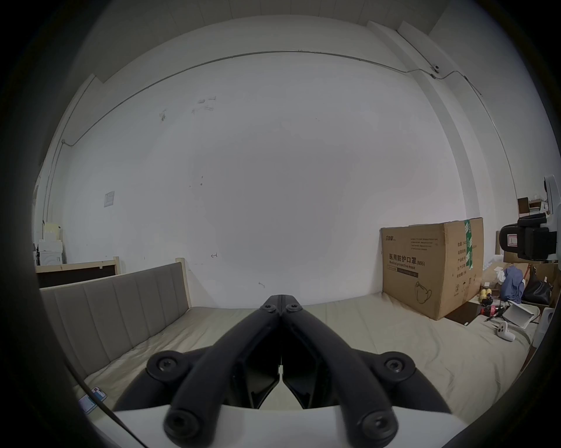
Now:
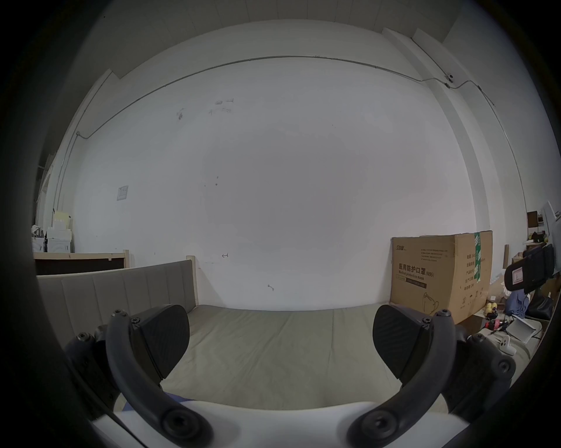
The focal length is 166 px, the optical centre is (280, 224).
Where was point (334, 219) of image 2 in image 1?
[322, 212]
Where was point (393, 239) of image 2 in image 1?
[382, 230]
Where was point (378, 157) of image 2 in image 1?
[364, 148]
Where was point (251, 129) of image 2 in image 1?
[234, 127]
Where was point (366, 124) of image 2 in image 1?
[350, 116]
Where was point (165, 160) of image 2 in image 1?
[149, 162]
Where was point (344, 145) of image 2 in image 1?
[328, 138]
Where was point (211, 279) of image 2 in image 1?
[202, 280]
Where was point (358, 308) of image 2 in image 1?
[351, 300]
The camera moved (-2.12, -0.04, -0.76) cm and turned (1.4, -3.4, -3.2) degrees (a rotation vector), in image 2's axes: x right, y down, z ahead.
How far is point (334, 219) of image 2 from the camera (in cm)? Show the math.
Same point in image 1: (322, 212)
Lens distortion: small
With the camera's turn undone = (322, 212) rotated by (-1.4, 3.4, 3.2) degrees = (333, 219)
Parallax in x = 333 - 334 = -1 px, too small to triangulate
Depth by eye ≈ 113.6 cm
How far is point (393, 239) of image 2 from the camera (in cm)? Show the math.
Same point in image 1: (382, 230)
Lens distortion: too large to triangulate
Depth by eye ≈ 108.2 cm
